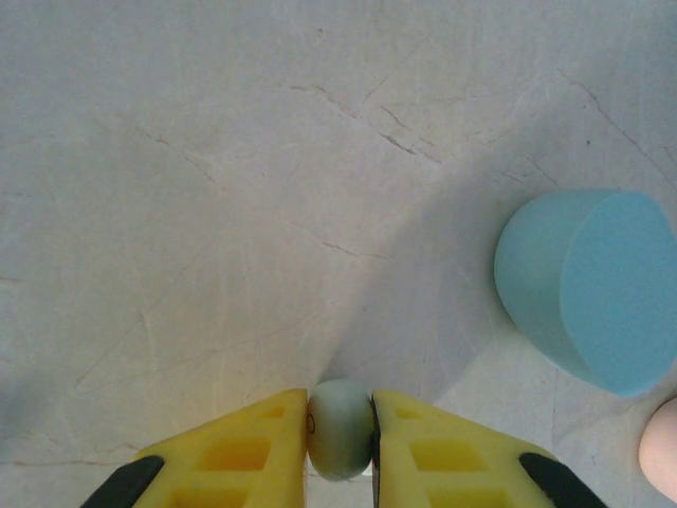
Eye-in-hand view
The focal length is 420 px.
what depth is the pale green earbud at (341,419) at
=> approx. 81 millimetres
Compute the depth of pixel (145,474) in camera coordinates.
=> approx. 59 millimetres
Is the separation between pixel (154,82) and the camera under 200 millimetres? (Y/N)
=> Y
